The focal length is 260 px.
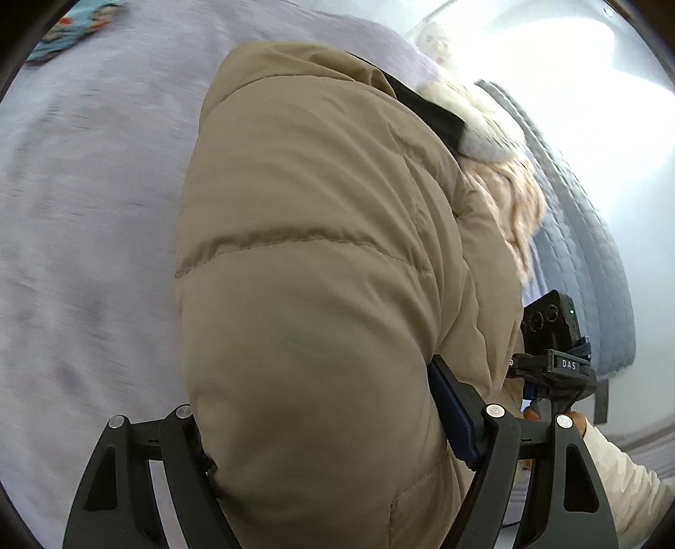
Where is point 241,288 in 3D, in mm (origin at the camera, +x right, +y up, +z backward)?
(-27, 0, -67)

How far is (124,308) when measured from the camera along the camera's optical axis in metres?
0.15

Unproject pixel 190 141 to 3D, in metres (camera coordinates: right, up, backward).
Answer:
(-0.174, 0.169, -0.232)

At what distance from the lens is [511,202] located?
63.3 centimetres

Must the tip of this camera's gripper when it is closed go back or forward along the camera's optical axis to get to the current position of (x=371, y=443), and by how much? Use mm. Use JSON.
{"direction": "back", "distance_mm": 64}

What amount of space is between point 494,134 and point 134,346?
2.816 feet

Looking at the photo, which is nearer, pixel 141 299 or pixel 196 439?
pixel 196 439

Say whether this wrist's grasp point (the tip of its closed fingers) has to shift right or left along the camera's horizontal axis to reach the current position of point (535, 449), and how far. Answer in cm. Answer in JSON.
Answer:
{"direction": "right", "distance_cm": 6.6}

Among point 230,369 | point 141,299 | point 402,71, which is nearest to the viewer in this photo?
point 230,369

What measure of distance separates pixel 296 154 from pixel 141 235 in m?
0.19

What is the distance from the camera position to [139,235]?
177 millimetres

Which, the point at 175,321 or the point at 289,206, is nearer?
the point at 289,206

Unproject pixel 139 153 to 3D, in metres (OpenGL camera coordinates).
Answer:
(-0.212, 0.141, -0.188)

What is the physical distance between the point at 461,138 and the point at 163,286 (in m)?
0.75

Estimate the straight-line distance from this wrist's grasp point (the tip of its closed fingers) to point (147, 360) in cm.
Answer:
15.3

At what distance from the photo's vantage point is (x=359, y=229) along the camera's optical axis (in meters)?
0.08

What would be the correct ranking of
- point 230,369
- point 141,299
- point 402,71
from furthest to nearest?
1. point 402,71
2. point 141,299
3. point 230,369

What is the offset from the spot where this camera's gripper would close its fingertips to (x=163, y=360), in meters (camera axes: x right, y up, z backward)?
(-0.138, -0.022, -0.035)

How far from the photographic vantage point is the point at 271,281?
0.07m

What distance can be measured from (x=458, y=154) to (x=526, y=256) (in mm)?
370

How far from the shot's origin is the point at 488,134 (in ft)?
1.81

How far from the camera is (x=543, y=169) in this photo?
0.84m

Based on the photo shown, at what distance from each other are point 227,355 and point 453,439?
82 millimetres

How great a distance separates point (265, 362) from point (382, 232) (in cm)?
5.5

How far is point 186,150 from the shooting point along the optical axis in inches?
8.92

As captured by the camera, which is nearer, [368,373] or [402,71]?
[368,373]

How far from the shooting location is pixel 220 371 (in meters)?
0.06
